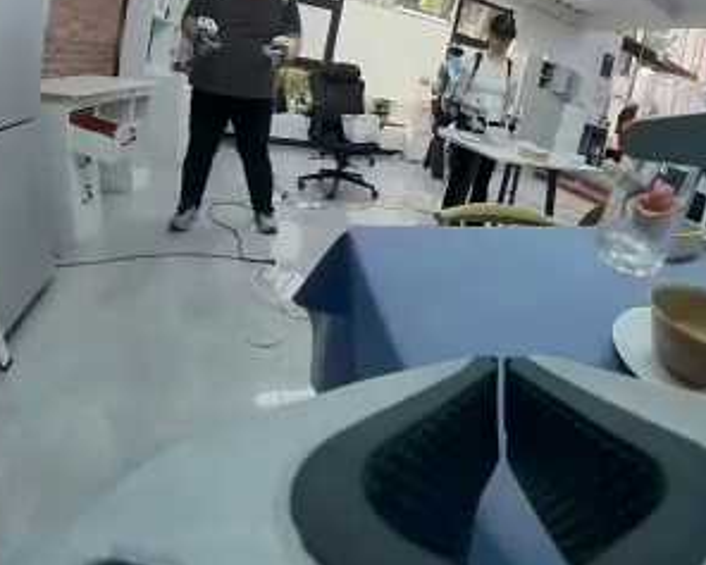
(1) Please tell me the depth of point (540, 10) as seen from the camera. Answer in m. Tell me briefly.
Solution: Close to 3.64 meters.
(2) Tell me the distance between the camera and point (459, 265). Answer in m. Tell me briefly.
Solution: Somewhere near 0.38 meters.
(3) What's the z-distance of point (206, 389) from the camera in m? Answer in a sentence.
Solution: Point (206, 389) sits about 1.29 meters away.
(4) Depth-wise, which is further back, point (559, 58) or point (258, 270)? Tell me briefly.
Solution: Point (559, 58).
